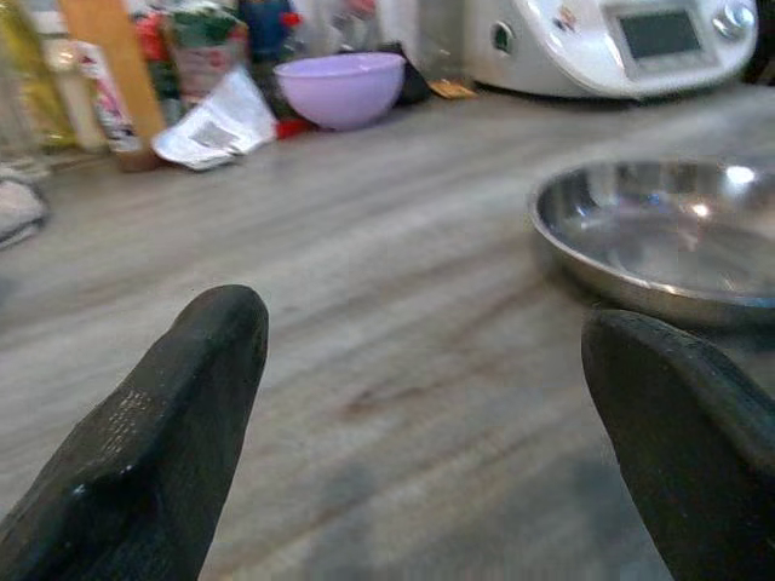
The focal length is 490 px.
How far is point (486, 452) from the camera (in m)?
0.167
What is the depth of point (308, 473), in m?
0.166
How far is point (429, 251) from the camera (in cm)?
28.9
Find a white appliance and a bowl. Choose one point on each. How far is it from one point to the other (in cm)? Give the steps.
White appliance: at (620, 49), depth ≈ 49.9 cm
Bowl: at (343, 91), depth ≈ 49.6 cm
Difference in the image plane ≈ 28.8 cm
Depth difference = 49.9 − 49.6 = 0.3 cm
Distance = √(difference in the image plane² + depth difference²) = √(28.8² + 0.3²) = 28.8 cm
